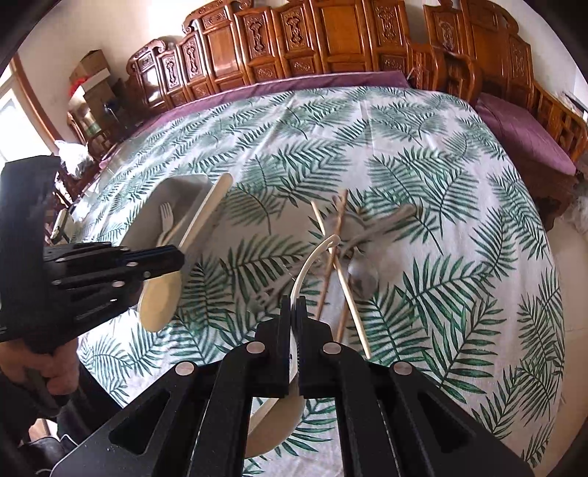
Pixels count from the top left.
<question>Depth-wise, which is further back, the spot at [320, 260] or the spot at [402, 106]? Tell me briefly.</question>
<answer>The spot at [402, 106] is more distant.</answer>
<question>Depth-wise, which is further back, the spot at [323, 224] or the spot at [166, 122]? Tell me briefly.</question>
<answer>The spot at [166, 122] is more distant.</answer>
<question>Depth-wise, which is further back, the spot at [264, 365] or the spot at [133, 113]? Tell me briefly.</question>
<answer>The spot at [133, 113] is more distant.</answer>
<question>Could you check if the spot at [277, 357] is closer to the camera than 0.03 meters?</question>
<answer>no</answer>
